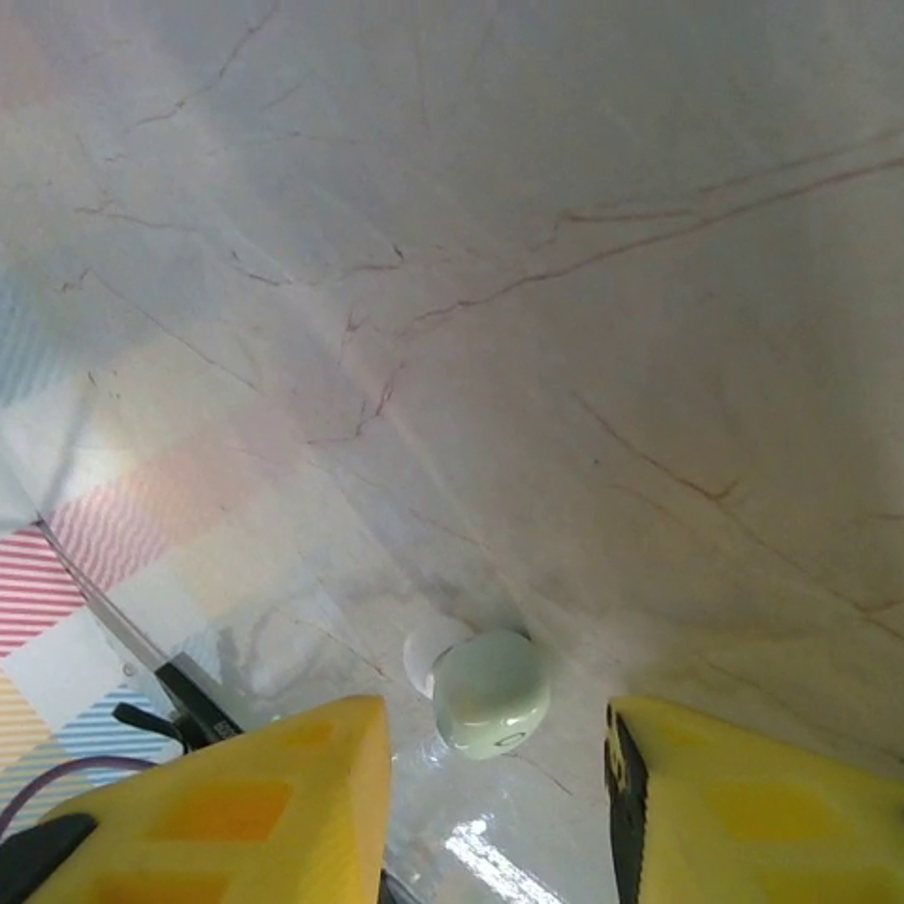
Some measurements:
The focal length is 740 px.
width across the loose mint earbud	1.8 centimetres.
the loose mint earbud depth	10.1 centimetres.
